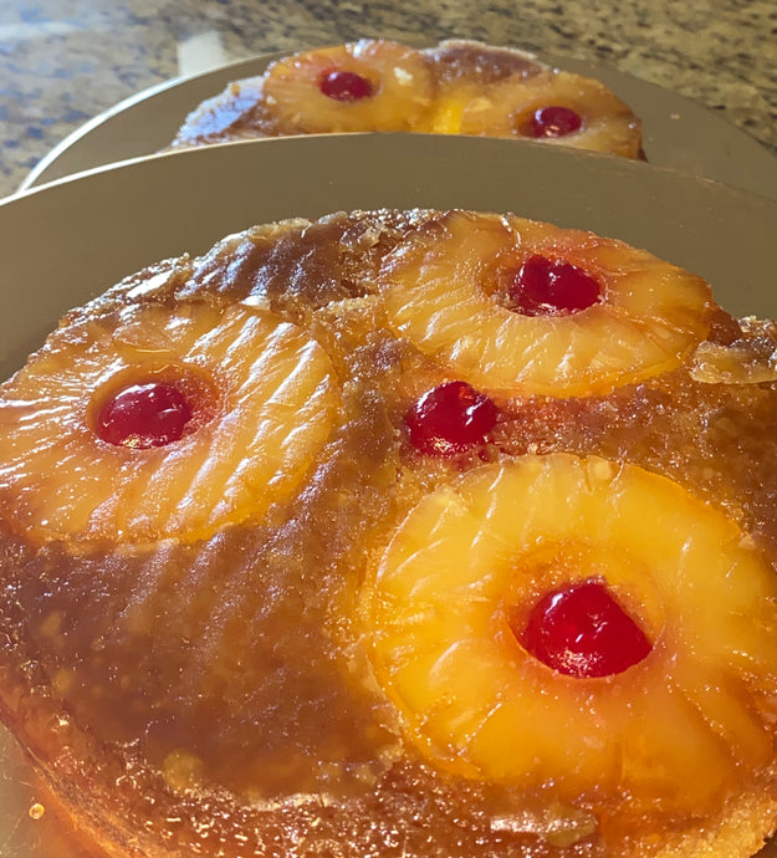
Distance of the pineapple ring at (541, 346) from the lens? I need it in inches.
Roughly 13.4 in.

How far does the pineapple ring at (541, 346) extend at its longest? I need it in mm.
around 84 mm

